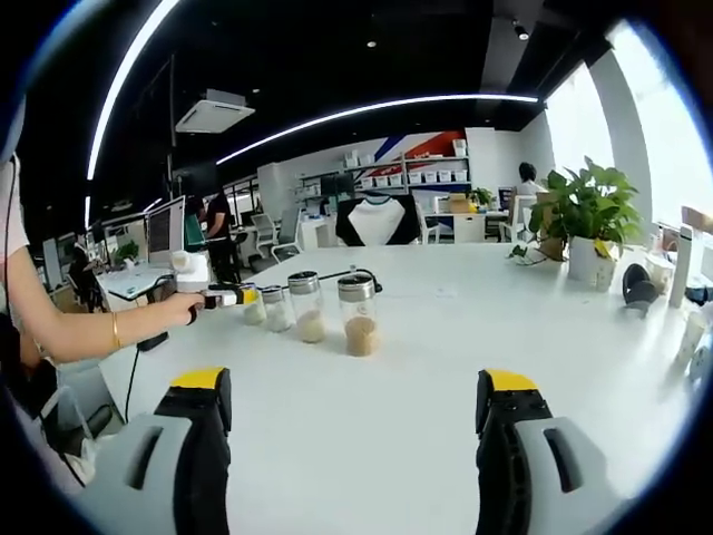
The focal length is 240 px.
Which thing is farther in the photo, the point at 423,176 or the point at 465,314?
the point at 423,176

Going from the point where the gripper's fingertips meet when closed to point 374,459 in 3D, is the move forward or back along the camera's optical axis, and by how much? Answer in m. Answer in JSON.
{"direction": "forward", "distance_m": 0.046}

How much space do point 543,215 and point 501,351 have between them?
50.9 centimetres

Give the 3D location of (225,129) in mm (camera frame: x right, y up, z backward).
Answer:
(-1953, 2090, -2759)

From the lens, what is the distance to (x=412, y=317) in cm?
45.4

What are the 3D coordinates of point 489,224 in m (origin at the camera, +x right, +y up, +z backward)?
(1.669, 0.513, -2.503)

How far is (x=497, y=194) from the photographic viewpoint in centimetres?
392.1

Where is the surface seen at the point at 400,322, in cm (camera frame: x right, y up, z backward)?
(9.1, -10.9, -43.9)

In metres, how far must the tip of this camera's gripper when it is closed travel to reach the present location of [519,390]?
0.082

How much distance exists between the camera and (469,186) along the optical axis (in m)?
4.091

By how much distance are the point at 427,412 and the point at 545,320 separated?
314mm

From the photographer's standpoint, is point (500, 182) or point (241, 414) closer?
point (241, 414)

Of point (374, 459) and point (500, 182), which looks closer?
point (374, 459)

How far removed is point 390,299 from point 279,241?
214.0cm

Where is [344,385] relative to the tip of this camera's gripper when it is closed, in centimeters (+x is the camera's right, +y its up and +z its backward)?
(-2.3, -10.7, -16.5)

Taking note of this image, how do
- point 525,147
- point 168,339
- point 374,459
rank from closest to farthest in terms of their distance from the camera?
point 374,459
point 168,339
point 525,147

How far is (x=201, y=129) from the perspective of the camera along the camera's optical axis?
8.015 feet

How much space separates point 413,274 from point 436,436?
0.540 m

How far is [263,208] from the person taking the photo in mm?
5496

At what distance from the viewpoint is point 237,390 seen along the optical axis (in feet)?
0.928

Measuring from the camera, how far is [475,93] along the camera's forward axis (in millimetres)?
2489

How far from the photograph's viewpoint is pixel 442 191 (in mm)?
4349

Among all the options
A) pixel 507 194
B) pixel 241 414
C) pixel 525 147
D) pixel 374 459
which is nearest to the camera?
pixel 374 459

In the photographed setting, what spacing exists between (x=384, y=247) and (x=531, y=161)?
171.52 inches

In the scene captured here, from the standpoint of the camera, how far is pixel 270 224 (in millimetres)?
3423

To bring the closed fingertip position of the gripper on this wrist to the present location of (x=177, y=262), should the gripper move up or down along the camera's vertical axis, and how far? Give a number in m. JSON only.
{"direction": "up", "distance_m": 0.062}

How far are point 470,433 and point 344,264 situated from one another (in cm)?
75.8
